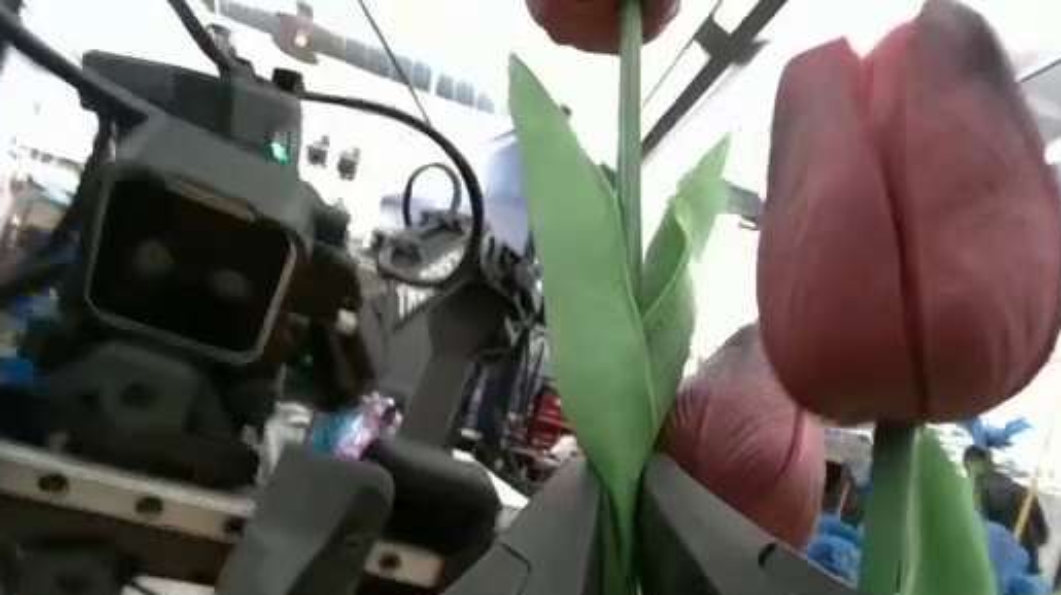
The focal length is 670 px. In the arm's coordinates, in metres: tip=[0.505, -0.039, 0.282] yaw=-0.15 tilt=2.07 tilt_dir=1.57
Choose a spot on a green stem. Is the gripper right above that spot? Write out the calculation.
Green stem: at (623, 464)
Going straight down, the gripper lands at: (619, 486)
Error right in the picture ≈ -0.001 m
Error up in the picture ≈ -0.011 m (measured in the arm's xy plane; from this camera angle, the point appears above the landing spot)
Picture right, in the arm's axes = (cos(yaw), sin(yaw)) = (cos(-0.15), sin(-0.15)) = (0.989, -0.149)
Picture up, in the arm's axes = (-sin(yaw), cos(yaw)) = (0.149, 0.989)
Move = error right × picture right + error up × picture up = -0.001 × (0.989, -0.149) + (-0.011) × (0.149, 0.989) = (-0.003, -0.011) m
New position = tip + move = (0.505, -0.039) + (-0.003, -0.011) = (0.502, -0.050) m
Length of the move = √((-0.003)² + (-0.011)²) = 0.011 m
Lined up (within 0.02 m)? 0.011 < 0.02, so yes
